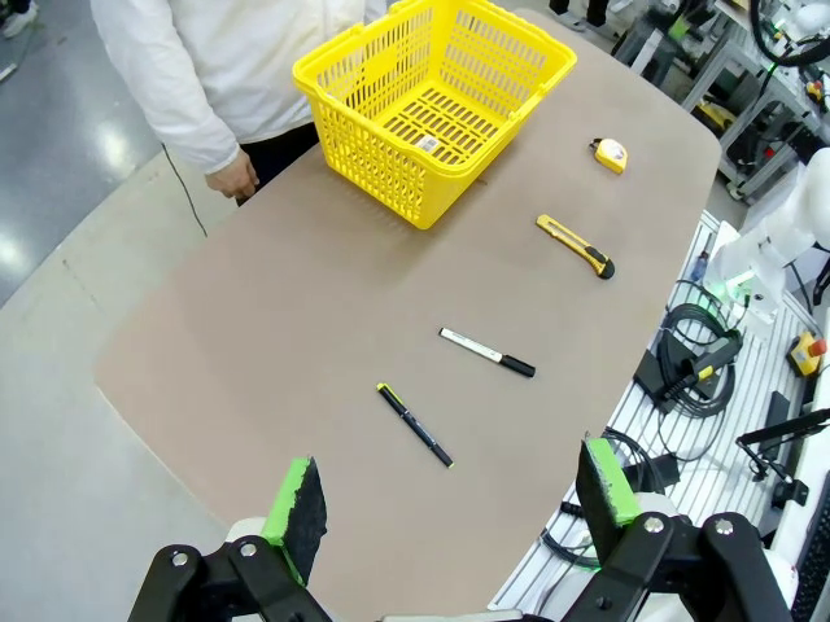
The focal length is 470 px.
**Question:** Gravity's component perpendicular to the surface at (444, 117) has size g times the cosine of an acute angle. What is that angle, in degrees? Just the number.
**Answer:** 0

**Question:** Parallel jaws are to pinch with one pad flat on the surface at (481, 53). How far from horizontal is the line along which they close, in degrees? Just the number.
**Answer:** 7

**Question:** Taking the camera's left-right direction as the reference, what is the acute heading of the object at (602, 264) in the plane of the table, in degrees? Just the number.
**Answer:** 41

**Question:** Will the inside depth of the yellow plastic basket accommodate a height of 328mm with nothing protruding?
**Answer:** no

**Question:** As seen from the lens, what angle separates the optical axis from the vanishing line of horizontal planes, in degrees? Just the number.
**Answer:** 67

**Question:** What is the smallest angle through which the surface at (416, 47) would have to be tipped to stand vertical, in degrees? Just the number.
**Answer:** 7

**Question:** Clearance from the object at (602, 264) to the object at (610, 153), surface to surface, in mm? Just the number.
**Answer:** 180

